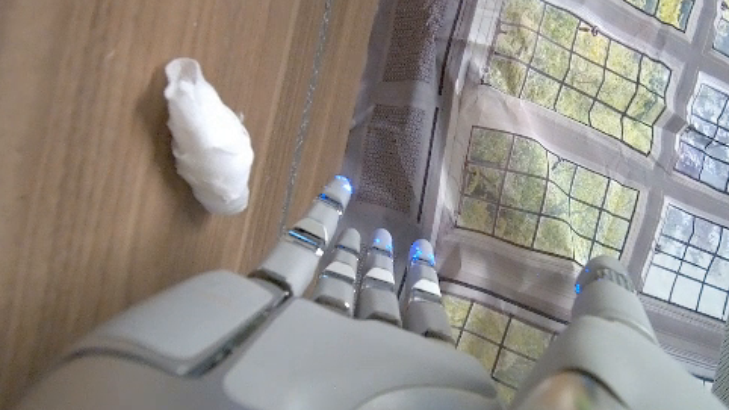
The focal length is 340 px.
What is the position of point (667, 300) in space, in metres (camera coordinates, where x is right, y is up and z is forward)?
(0.581, -0.167, 0.550)

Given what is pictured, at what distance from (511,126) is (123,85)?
519 mm

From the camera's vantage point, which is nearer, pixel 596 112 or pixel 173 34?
pixel 173 34

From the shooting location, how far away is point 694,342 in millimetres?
548

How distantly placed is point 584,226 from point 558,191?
0.291 feet

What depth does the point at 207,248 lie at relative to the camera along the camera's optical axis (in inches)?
9.13

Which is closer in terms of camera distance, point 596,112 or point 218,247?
point 218,247

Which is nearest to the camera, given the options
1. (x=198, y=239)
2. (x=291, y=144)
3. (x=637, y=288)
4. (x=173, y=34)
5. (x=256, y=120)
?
(x=173, y=34)

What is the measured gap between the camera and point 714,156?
0.575 meters

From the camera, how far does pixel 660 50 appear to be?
57.0 centimetres

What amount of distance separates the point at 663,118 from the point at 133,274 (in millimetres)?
792

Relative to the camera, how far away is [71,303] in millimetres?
143

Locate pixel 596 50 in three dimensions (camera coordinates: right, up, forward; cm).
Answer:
(41.0, 25.1, 56.3)

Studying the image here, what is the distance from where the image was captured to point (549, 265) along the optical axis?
512 millimetres

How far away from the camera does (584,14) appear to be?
56.5 centimetres

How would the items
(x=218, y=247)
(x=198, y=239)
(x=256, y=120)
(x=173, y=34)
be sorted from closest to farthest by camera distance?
(x=173, y=34) < (x=198, y=239) < (x=218, y=247) < (x=256, y=120)

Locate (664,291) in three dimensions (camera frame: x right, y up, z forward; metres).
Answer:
(0.573, -0.150, 0.550)

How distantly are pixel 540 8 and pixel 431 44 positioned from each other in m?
0.193

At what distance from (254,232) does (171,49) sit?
154 millimetres

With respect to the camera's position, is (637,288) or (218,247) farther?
(637,288)

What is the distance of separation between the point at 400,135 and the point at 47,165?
506mm

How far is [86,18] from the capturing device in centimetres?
13.3

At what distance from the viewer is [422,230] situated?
59.2 cm
